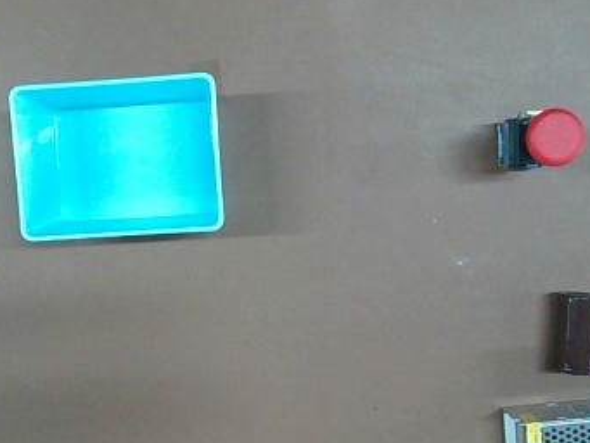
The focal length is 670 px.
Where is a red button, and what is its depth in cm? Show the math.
Position in the image: (556, 135)
Edge pixels: (526, 136), (585, 136)
Size in pixels = 585 − 526 = 59 px
Real size ≈ 3.9 cm
Depth = focal length × real size ÷ size in pixels = 670 × 3.9 ÷ 59 = 44.3 cm
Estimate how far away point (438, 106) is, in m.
0.523
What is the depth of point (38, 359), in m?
0.556
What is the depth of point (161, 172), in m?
0.536
